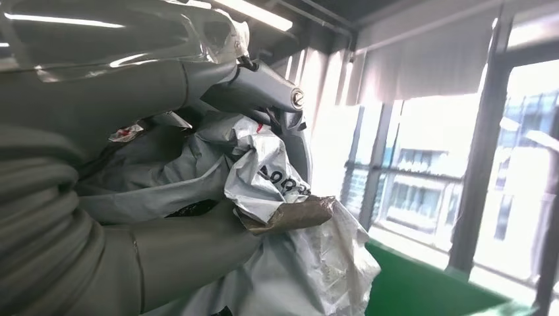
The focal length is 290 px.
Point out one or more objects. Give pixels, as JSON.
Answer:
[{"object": "crinkled bag", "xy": [283, 191]}]

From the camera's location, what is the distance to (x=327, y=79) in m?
2.454

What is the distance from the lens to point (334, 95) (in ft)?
8.048
